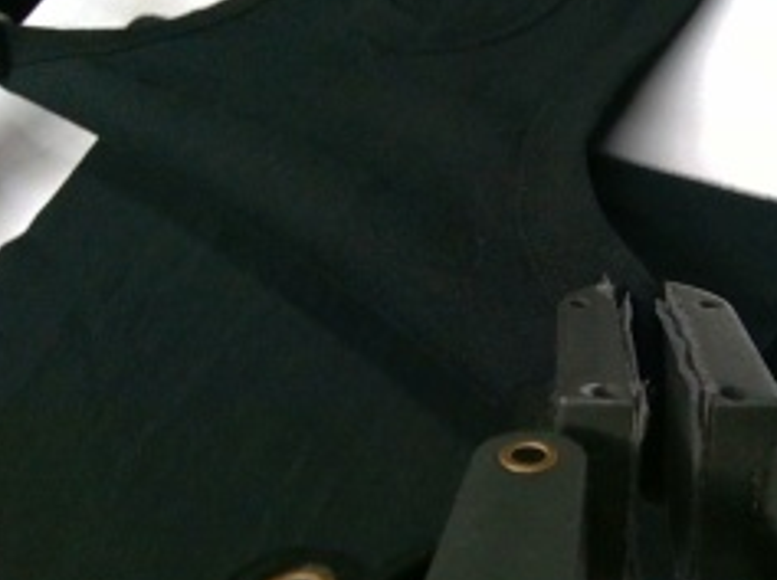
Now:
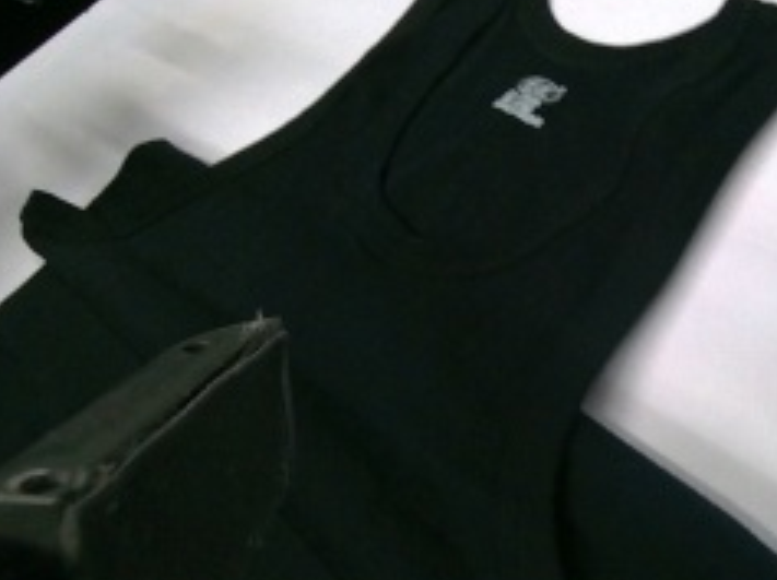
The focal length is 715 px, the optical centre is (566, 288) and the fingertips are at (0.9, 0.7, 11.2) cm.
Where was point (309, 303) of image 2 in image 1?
[326, 94]
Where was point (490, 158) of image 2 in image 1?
out of view
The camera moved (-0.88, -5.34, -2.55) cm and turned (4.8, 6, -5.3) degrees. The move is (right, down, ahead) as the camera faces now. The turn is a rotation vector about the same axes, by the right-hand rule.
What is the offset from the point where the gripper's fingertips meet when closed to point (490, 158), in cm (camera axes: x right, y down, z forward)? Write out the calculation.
Match in image 1: out of view, so can't triangulate
Depth ≈ 28.8 cm
Right of the camera = (x − centre x) × depth / focal length = (490 − 566) × 28.8 / 715 = -3.1 cm
Down from the camera = (y − centre y) × depth / focal length = (158 − 288) × 28.8 / 715 = -5.2 cm
Offset = (right, down, depth) − fingertips = (-3.1, -5.2, 28.8) − (0.9, 0.7, 11.2) = (-4.0, -5.9, 17.6) cm
Would the fingertips close on that exact spot? no
